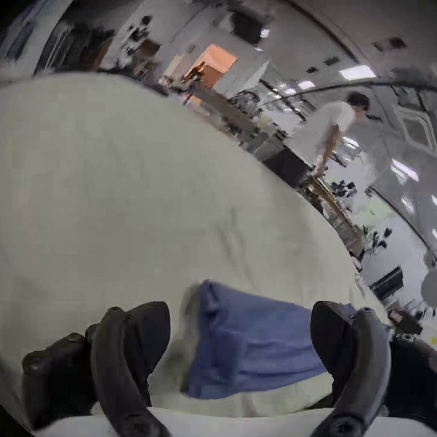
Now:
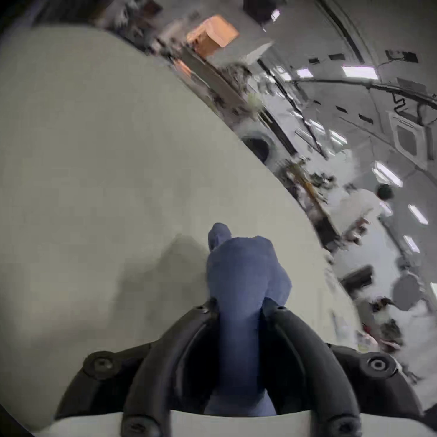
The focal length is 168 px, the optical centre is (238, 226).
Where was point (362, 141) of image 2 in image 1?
[375, 141]
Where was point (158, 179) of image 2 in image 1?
[210, 204]
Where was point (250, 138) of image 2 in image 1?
[267, 158]
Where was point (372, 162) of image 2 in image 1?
[388, 160]
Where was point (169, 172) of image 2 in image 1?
[216, 198]
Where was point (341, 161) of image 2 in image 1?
[357, 165]
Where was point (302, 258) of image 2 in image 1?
[331, 264]
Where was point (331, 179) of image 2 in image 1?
[350, 185]
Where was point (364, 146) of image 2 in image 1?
[378, 146]
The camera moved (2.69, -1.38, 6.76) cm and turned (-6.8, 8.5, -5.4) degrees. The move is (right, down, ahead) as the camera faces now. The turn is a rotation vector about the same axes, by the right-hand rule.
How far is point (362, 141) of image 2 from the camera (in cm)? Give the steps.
In image 1: (375, 141)
Lens distortion: too large to triangulate
Estimated depth ≈ 549.3 cm
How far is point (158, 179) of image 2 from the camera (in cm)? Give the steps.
In image 1: (210, 204)
Lens distortion: too large to triangulate
Estimated depth ≈ 23.2 cm
